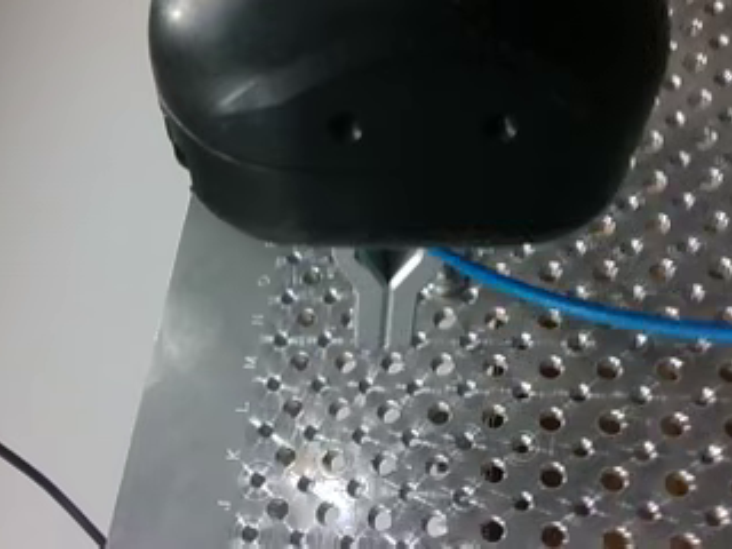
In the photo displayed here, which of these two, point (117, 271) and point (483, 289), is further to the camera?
point (117, 271)

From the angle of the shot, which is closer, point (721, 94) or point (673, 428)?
point (673, 428)

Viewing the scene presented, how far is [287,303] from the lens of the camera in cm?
30.5

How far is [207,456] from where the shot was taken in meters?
0.281

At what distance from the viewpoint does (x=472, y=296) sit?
288 mm

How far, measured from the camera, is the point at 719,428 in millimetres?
241

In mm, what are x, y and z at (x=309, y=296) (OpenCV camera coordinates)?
(-25, 10, 304)

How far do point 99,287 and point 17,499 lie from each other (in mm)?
103

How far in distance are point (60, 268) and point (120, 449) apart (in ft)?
0.354

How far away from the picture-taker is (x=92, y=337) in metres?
0.323

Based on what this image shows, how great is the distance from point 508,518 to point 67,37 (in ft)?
1.258

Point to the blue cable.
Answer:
(593, 312)

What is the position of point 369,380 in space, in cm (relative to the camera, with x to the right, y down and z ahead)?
(0.1, 4.3, 28.0)

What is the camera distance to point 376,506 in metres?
0.256

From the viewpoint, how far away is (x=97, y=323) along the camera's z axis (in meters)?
0.326

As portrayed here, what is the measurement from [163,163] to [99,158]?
0.042m

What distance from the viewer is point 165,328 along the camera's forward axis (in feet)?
1.033

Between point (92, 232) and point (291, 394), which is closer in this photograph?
point (291, 394)
